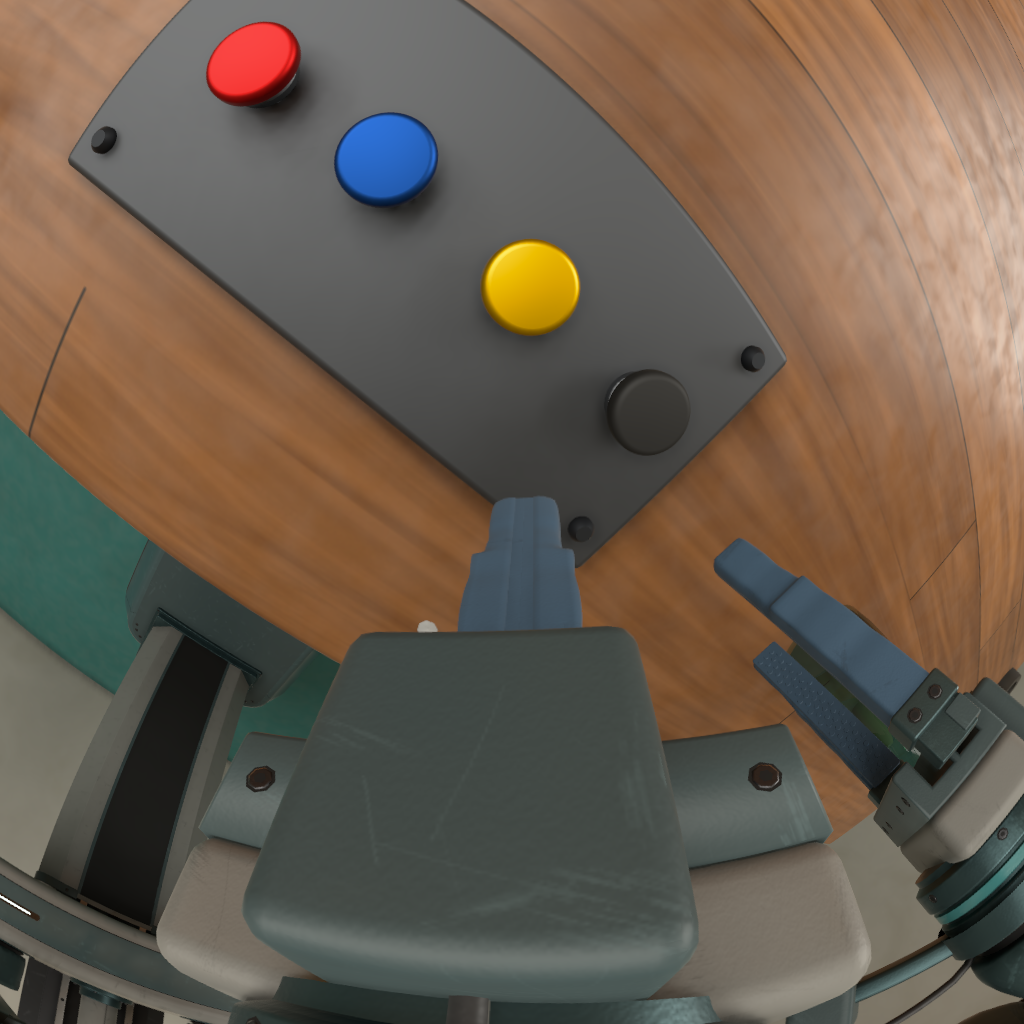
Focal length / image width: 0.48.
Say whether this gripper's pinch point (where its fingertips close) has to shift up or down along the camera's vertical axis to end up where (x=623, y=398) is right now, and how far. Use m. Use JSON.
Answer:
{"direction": "up", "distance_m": 0.059}

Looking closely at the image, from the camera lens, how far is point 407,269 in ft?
0.704

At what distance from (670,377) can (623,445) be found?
4.3 centimetres

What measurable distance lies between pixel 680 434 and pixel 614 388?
43mm

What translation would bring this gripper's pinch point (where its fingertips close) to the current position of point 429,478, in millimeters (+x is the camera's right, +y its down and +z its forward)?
(-53, -22, 114)

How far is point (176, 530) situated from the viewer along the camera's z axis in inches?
10.58

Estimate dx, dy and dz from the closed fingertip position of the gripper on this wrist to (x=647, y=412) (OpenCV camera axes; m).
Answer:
(0.064, -0.053, 0.070)

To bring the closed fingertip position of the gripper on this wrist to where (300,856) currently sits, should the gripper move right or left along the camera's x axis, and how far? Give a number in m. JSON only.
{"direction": "left", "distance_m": 0.020}

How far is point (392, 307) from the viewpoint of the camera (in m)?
0.222

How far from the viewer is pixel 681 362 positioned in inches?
10.15

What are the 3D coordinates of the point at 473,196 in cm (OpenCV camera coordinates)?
(-1.9, -15.3, 20.2)

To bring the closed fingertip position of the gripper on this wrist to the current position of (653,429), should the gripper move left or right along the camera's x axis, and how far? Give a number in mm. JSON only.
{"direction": "right", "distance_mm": 68}

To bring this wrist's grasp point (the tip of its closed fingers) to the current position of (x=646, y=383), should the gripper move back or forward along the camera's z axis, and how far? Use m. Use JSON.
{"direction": "forward", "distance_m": 0.063}

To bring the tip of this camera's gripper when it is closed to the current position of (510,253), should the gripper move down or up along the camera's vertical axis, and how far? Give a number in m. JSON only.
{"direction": "up", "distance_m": 0.116}

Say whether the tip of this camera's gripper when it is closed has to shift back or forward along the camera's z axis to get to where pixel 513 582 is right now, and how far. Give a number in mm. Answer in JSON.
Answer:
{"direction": "back", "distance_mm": 51}

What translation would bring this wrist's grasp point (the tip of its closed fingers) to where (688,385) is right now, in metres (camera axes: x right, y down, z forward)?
(0.098, -0.076, 0.096)

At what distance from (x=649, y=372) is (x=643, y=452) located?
42 millimetres

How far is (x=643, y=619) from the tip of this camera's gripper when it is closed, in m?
0.232

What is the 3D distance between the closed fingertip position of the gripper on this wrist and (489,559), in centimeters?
4.4

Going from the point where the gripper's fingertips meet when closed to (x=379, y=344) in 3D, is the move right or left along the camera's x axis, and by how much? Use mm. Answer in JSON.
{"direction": "left", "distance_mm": 71}
